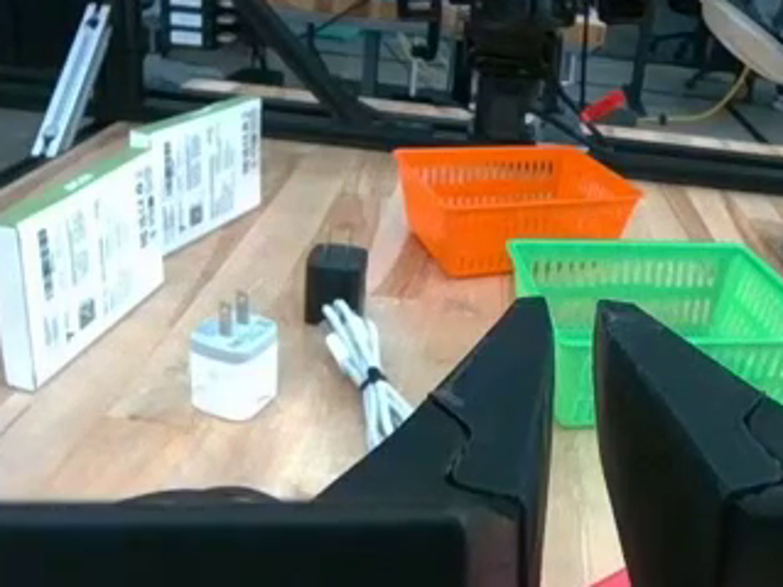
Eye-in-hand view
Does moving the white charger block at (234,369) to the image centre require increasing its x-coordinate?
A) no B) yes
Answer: B
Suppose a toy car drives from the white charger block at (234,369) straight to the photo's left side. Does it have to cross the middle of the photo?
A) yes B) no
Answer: B
